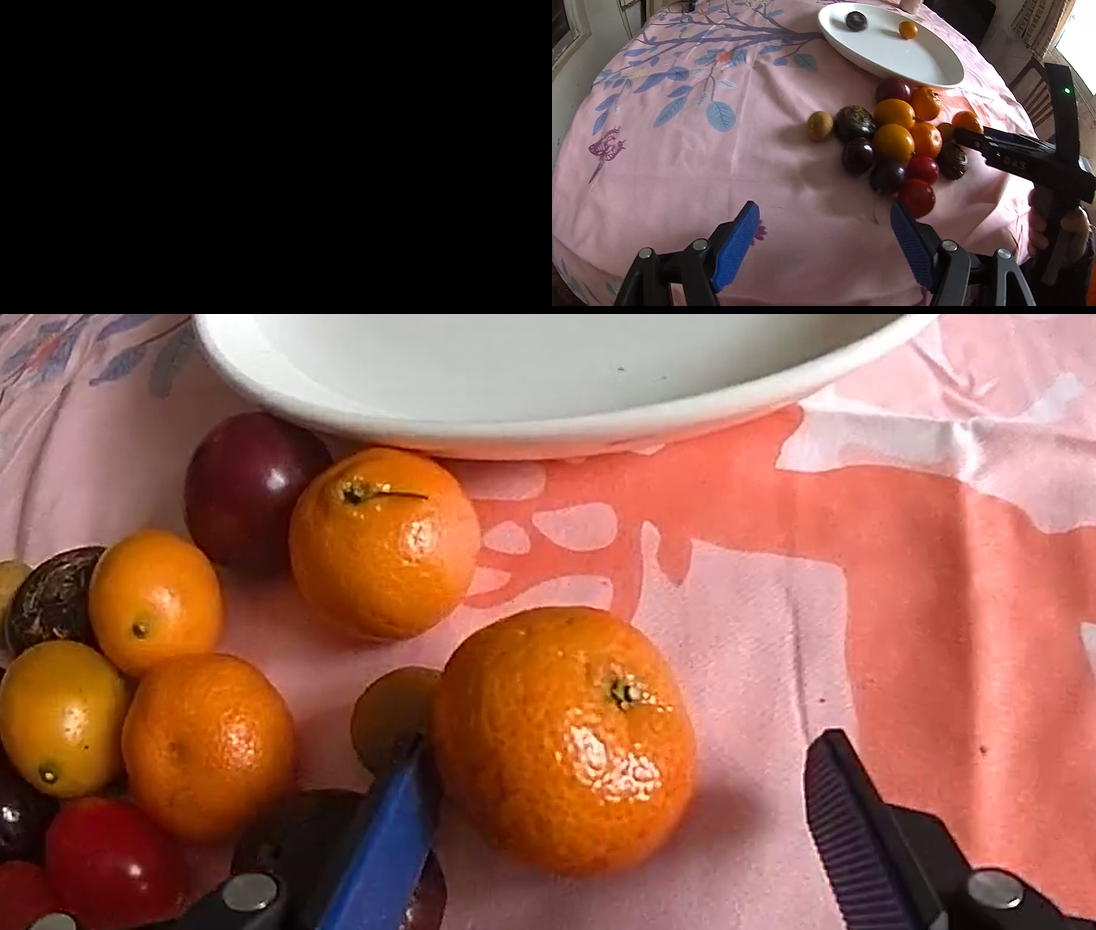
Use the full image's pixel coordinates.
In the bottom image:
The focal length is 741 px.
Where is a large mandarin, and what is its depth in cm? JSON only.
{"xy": [566, 739], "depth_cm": 10.2}
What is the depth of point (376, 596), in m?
0.136
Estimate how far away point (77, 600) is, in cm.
14.7
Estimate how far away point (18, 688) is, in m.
0.118
